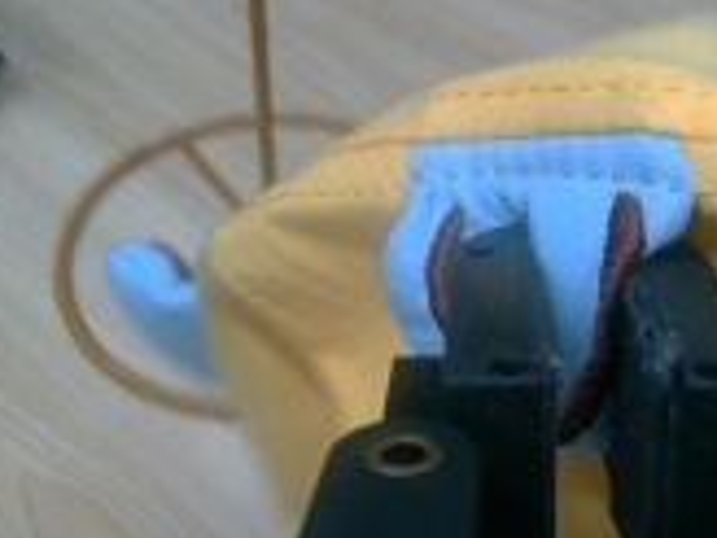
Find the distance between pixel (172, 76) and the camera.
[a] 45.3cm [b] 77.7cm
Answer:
a
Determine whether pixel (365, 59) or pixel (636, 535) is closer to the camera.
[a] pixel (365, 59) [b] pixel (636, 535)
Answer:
b
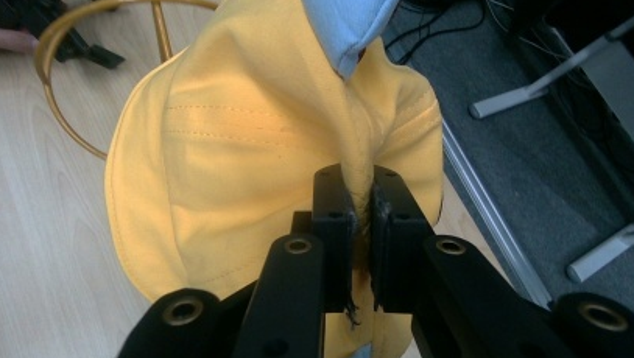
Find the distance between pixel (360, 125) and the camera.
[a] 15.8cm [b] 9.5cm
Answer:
b
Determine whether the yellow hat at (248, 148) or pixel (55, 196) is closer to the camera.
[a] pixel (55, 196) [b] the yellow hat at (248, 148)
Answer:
b
